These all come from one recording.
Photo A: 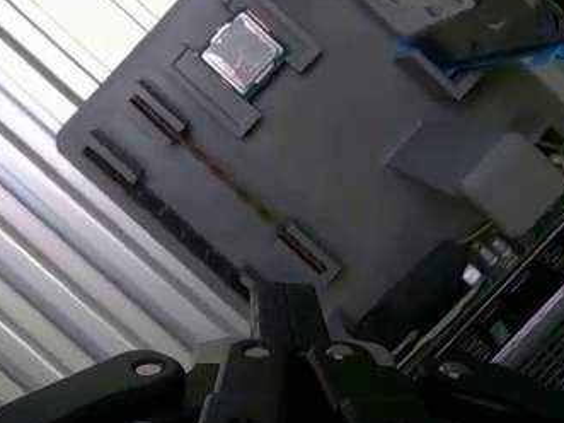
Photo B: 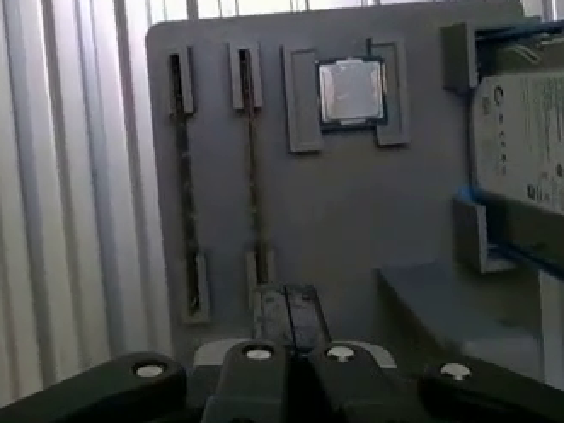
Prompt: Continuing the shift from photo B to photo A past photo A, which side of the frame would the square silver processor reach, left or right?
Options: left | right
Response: left

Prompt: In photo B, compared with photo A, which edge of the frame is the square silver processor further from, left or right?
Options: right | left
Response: left

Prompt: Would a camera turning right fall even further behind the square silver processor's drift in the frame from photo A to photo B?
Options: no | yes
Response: no

